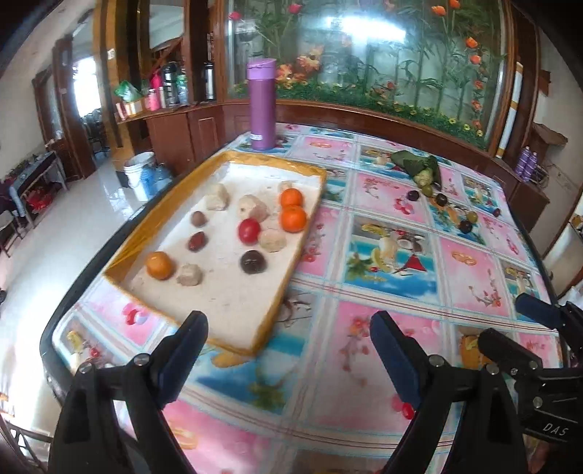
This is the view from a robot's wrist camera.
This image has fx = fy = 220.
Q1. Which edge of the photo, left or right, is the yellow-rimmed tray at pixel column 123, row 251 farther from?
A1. Right

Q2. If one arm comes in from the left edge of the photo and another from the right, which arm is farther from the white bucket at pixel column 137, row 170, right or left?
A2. Right

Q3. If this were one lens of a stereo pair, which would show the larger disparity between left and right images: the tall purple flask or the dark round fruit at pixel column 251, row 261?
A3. The dark round fruit

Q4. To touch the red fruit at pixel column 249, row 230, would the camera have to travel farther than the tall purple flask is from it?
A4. No

